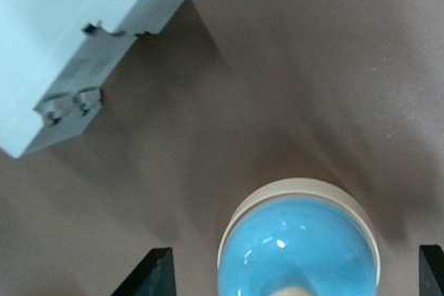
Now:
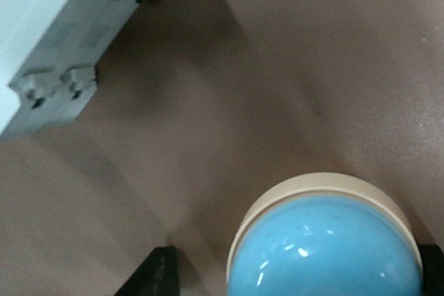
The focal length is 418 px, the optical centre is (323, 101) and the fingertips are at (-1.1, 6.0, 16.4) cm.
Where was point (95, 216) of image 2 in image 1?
[99, 213]
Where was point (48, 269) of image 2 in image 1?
[58, 259]
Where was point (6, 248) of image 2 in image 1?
[22, 241]
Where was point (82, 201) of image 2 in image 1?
[88, 201]
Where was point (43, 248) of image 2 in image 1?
[54, 241]
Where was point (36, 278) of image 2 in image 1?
[47, 266]
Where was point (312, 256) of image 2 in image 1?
[287, 246]
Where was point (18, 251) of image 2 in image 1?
[32, 244]
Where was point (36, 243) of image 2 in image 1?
[47, 237]
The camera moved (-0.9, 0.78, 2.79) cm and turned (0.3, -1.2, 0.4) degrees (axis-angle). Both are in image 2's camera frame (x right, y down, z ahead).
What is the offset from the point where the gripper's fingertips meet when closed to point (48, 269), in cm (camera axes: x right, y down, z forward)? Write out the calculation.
In image 1: (58, 259)
Lens distortion: small
Without the rotation = (58, 259) rotated by (-0.3, 1.2, -0.4) degrees = (71, 261)
Shift in x = 71 − 48 = 23 px
Pixels from centre = 71 − 323 = -252 px
Depth = (focal length × move right − pixels from centre × move ahead) ÷ shift = (418 × (-0.9) − (-252) × 2.79) ÷ 23 = (-376.2 − (-703.08)) ÷ 23 = 326.88 ÷ 23 = 14.2 cm
Right of the camera ≈ -9.5 cm
Down from the camera ≈ 5.8 cm
Offset = (right, down, depth) − fingertips = (-9.5, 5.8, 14.2) − (-1.1, 6.0, 16.4) = (-8.4, -0.2, -2.2) cm
If I closed now, would that point be between the fingertips? no
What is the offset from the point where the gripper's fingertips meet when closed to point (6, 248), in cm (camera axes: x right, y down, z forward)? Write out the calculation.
In image 1: (22, 241)
Lens distortion: small
Without the rotation = (22, 241) rotated by (-0.3, 1.2, -0.4) degrees = (36, 243)
Shift in x = 36 − 6 = 30 px
Pixels from centre = 36 − 323 = -287 px
Depth = (focal length × move right − pixels from centre × move ahead) ÷ shift = (418 × (-0.9) − (-287) × 2.79) ÷ 30 = (-376.2 − (-800.73)) ÷ 30 = 424.53 ÷ 30 = 14.2 cm
Right of the camera = (x − centre x) × depth ÷ focal length = (6 − 323) × 14.2 ÷ 418 = -10.8 cm
Down from the camera = (y − centre y) × depth ÷ focal length = (248 − 101) × 14.2 ÷ 418 = 5.0 cm
Offset = (right, down, depth) − fingertips = (-10.8, 5.0, 14.2) − (-1.1, 6.0, 16.4) = (-9.7, -1.0, -2.2) cm
If I closed now, would that point be between the fingertips? no
